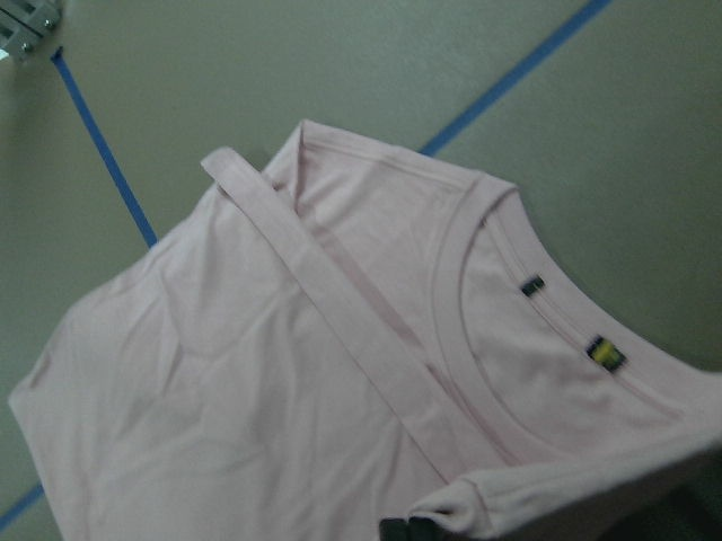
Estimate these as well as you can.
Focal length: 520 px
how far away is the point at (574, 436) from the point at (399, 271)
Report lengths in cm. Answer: 13.4
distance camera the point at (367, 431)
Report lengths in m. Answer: 0.309
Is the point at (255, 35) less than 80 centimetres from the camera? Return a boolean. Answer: true
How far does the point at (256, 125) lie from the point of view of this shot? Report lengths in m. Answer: 0.393
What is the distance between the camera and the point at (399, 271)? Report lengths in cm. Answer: 32.6
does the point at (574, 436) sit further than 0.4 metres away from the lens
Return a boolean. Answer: false
